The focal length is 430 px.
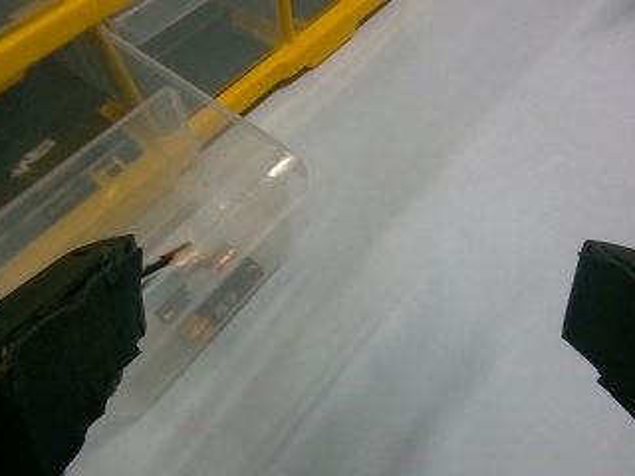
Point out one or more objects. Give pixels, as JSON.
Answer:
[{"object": "drawer", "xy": [139, 199]}]

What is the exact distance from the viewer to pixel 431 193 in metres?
0.266

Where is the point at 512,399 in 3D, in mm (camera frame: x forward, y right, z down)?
(203, 92, 77)

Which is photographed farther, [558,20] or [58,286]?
[558,20]

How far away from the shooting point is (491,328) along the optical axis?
22.1 centimetres

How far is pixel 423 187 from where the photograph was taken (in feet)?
0.881

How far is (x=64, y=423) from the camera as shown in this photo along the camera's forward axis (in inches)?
2.47

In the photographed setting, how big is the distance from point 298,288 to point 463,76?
0.204 metres

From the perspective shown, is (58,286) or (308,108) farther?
(308,108)

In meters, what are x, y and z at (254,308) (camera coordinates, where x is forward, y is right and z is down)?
(0.234, -0.034, 0.038)

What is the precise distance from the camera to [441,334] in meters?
0.221

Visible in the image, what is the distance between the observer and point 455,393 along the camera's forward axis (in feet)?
0.676

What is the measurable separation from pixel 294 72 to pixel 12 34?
0.181m

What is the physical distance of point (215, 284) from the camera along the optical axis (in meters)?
0.179

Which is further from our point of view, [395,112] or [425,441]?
[395,112]

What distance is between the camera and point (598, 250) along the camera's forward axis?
0.259 ft

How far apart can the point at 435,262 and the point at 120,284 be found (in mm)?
194

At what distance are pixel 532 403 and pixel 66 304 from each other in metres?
0.207
